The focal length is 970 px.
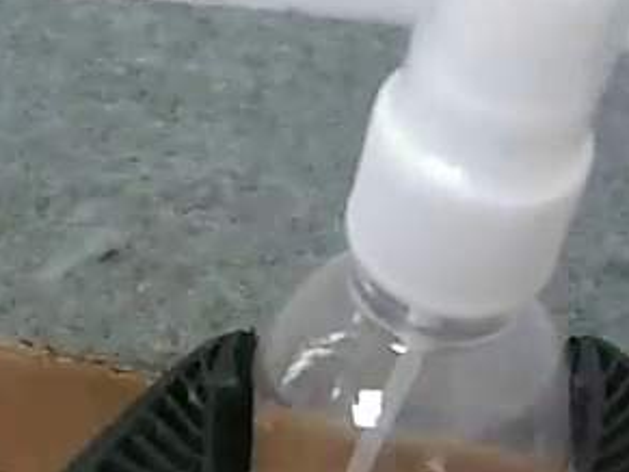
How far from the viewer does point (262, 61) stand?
30.6 cm

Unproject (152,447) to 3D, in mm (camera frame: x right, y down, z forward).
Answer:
(-16, 22, 106)

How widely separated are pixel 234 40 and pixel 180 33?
0.061 feet

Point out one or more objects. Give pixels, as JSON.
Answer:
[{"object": "capped bottle", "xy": [442, 295]}]

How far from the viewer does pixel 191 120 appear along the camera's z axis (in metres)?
0.29

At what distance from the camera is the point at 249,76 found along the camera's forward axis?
0.30 m

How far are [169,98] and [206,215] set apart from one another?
49mm

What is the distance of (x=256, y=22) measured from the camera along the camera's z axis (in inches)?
12.49

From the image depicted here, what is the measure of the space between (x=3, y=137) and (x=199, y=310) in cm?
9.1

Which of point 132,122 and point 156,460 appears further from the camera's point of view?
point 132,122

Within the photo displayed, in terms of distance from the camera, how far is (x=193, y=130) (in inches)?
11.52

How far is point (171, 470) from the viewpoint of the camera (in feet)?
0.34

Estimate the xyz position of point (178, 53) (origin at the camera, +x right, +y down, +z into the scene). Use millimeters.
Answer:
(-43, -58, 313)

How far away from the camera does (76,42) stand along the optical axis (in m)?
0.32

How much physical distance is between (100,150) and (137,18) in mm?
57

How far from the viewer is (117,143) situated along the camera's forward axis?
29.2cm
